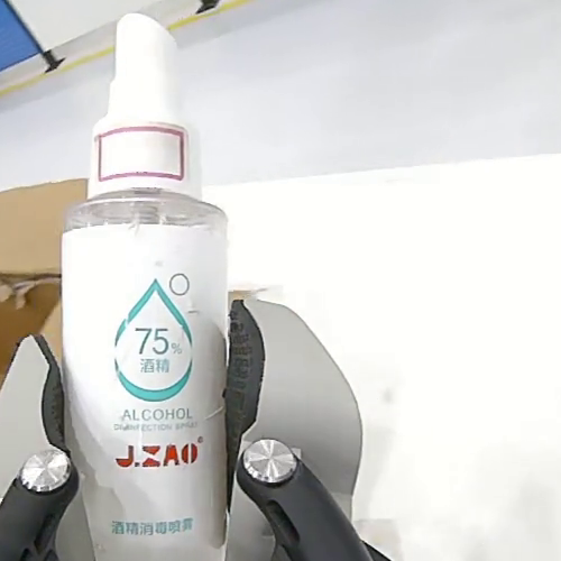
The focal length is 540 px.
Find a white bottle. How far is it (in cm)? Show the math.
Location: (146, 253)
Opposite edges: (63, 325), (226, 325)
Apparent size = 226 - 63 = 163 px
True size ≈ 3.4 cm
Distance from the camera = focal length × true size / apparent size = 540 × 3.4 / 163 = 11.3 cm
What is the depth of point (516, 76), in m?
1.482
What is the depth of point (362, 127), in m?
1.698
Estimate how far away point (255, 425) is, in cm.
9.8
